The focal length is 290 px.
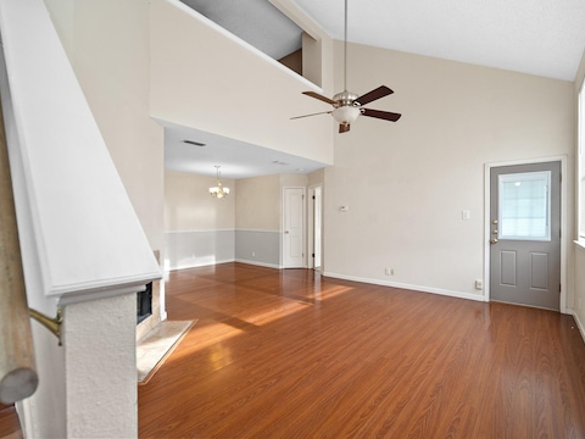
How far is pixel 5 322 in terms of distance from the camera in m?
0.46

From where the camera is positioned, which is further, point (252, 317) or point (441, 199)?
point (441, 199)

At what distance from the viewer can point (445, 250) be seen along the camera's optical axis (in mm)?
4502

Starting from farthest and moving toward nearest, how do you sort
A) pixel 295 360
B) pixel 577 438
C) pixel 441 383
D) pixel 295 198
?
pixel 295 198, pixel 295 360, pixel 441 383, pixel 577 438

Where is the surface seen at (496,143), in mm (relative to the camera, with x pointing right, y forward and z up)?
(3018, 3990, 1118)

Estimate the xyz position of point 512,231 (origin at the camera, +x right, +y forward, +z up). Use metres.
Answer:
(3.20, 3.91, -0.17)

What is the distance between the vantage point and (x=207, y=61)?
12.2ft

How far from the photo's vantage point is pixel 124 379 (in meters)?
0.67

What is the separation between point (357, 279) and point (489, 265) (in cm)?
228

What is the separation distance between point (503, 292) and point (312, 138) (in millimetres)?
3988

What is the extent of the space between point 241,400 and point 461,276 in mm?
3786

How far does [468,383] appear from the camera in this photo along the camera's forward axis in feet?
6.94

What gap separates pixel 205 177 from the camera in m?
7.83

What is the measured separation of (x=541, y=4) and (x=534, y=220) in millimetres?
2581

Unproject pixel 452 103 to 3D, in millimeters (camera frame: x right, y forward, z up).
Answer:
(2584, 4405, 1857)

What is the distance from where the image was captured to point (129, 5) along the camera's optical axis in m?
3.06

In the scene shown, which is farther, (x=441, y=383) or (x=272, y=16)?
(x=272, y=16)

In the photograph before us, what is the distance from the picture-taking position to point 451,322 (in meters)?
3.36

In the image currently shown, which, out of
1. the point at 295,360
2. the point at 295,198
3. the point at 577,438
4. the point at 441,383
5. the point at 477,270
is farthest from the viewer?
the point at 295,198

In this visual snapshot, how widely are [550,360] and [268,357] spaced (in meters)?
2.52

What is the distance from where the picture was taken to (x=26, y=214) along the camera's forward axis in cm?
73

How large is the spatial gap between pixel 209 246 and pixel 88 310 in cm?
751

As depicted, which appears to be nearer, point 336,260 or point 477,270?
point 477,270
